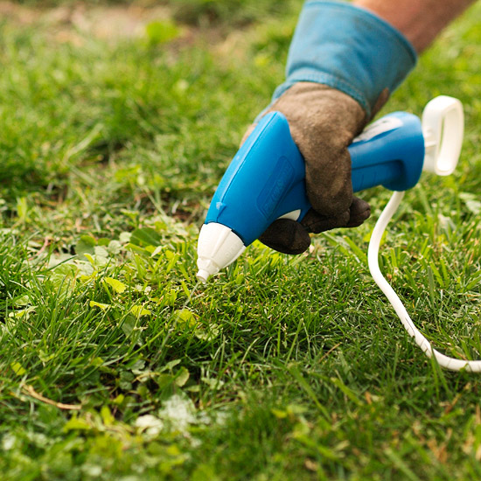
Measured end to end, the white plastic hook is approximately 61 millimeters.
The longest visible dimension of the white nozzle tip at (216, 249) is 38 millimeters.
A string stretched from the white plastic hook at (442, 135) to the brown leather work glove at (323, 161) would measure 133 millimeters.
